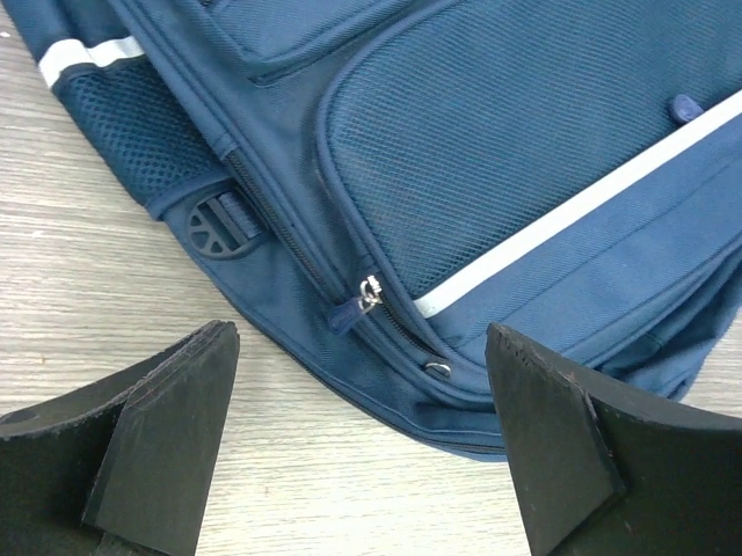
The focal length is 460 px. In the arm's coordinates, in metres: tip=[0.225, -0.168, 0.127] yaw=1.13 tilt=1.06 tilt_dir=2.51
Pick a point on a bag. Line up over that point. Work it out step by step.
Bag: pixel (522, 174)
Going straight down, the gripper lands at: (316, 340)
Gap right in the image ≈ 0.073 m
Gap up in the image ≈ 0.069 m
Image right, in the arm's axes = (cos(yaw), sin(yaw)) = (cos(1.13), sin(1.13)) = (0.427, 0.904)
Image up, in the arm's axes = (-sin(yaw), cos(yaw)) = (-0.904, 0.427)
Move = gap right × image right + gap up × image up = 0.073 × (0.427, 0.904) + 0.069 × (-0.904, 0.427) = (-0.031, 0.095) m
Target = tip + move = (0.225, -0.168) + (-0.031, 0.095) = (0.194, -0.073) m
Distance to move = √((-0.031)² + 0.095²) = 0.100 m
Already lined up (within 0.02 m)? 0.100 ≥ 0.02, so no
